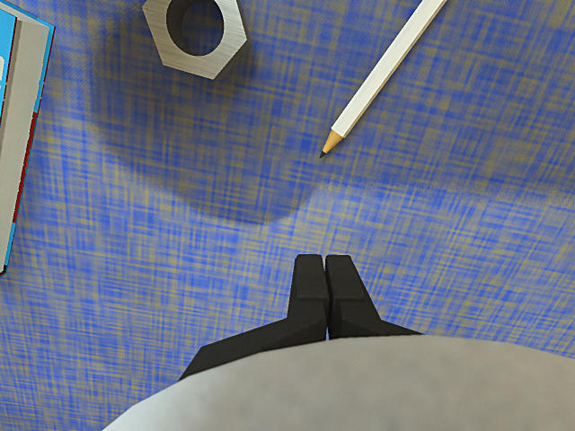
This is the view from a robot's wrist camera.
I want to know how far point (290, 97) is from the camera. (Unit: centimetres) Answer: 16.2 centimetres
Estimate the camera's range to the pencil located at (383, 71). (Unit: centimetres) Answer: 14.9 centimetres
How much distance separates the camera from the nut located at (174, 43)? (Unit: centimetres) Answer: 13.5 centimetres
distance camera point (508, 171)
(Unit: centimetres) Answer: 17.6 centimetres
